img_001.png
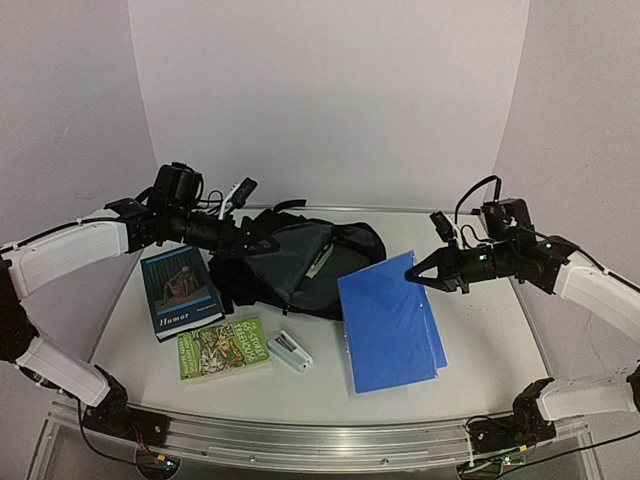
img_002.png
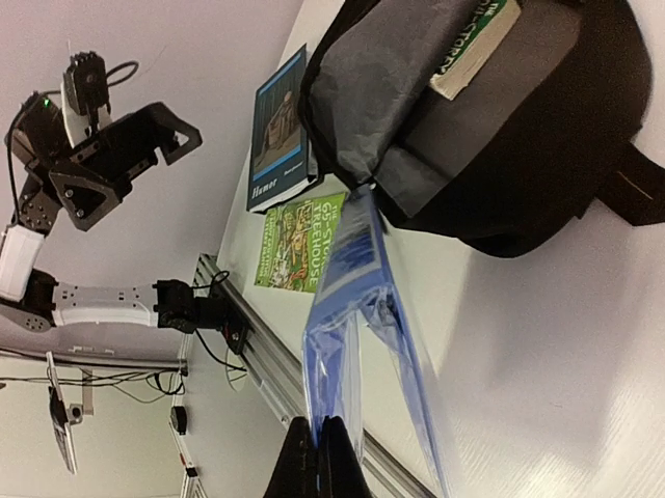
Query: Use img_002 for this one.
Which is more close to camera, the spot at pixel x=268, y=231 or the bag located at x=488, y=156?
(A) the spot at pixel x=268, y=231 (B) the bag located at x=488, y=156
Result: B
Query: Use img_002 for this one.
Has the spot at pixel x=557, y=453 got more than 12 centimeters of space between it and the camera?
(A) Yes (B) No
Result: A
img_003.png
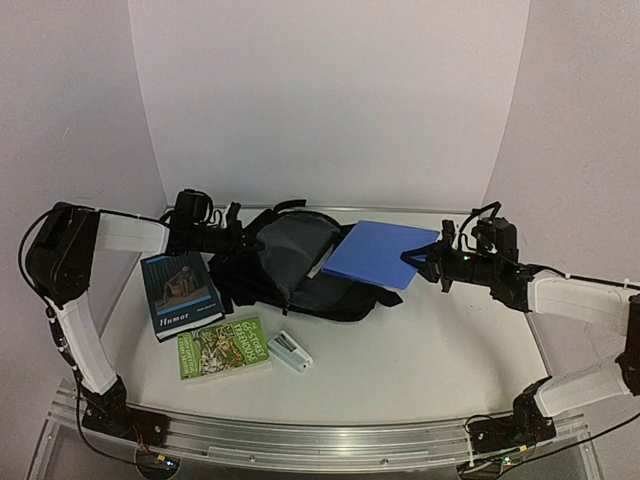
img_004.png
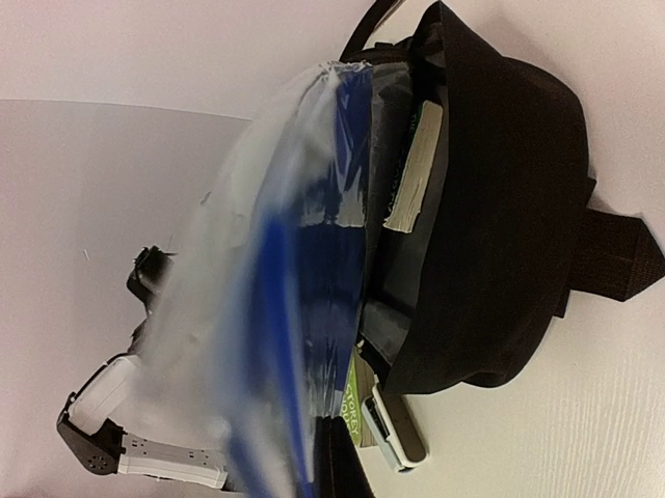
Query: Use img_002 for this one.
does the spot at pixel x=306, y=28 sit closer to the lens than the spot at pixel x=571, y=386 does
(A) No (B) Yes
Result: A
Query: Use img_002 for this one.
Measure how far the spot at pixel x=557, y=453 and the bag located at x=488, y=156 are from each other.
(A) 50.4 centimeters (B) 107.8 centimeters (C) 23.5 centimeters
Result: C
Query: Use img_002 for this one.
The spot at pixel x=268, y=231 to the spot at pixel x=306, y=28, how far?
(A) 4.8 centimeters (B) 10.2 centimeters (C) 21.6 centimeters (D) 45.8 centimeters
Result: D
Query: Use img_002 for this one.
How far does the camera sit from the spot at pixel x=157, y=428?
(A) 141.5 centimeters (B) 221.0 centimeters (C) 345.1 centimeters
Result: A
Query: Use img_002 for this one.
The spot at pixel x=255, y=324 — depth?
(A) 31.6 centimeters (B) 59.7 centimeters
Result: B
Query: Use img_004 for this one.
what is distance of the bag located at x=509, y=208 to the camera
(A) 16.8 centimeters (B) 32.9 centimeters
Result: A
